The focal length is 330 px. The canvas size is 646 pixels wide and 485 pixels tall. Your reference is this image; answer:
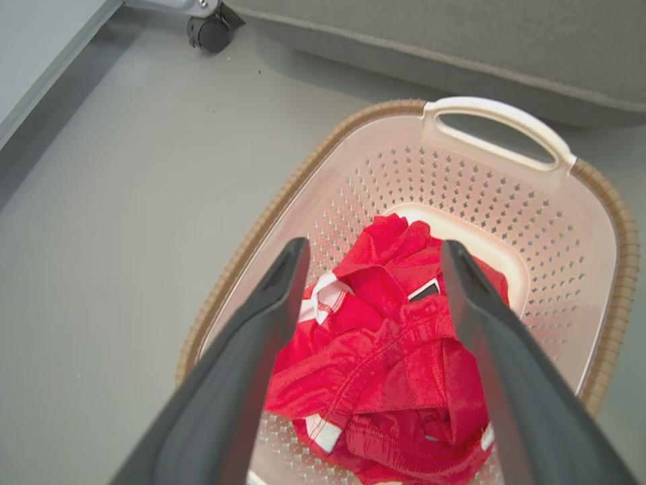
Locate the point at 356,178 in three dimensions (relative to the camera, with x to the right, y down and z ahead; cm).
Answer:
(3.0, -5.7, 28.9)

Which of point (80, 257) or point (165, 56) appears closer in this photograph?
point (80, 257)

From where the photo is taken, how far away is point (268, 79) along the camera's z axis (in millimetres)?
512

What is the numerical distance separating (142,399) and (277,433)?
249 mm

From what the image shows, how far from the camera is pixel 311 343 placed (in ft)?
0.853

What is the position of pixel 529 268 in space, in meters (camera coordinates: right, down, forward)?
(0.207, 0.026, 0.308)

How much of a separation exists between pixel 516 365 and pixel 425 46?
329mm

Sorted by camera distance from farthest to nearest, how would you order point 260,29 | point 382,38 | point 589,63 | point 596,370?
point 260,29, point 382,38, point 589,63, point 596,370

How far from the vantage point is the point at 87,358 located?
1.482 ft

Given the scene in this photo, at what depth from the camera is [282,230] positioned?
25.5 centimetres

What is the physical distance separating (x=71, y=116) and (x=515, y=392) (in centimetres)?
76.7

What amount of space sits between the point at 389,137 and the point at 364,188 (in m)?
0.054

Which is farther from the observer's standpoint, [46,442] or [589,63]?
[46,442]

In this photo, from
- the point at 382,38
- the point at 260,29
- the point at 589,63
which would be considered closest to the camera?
the point at 589,63

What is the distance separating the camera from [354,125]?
10.03 inches

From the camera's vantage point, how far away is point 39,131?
579mm

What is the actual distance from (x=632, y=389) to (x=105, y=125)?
790mm

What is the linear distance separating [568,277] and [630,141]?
0.219 metres

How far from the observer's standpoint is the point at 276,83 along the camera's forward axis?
50.5cm

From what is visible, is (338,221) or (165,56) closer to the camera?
(338,221)

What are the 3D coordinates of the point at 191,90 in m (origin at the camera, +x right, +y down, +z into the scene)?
(-0.210, -0.245, 0.550)

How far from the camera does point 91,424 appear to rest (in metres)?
0.424

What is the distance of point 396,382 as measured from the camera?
0.229 metres
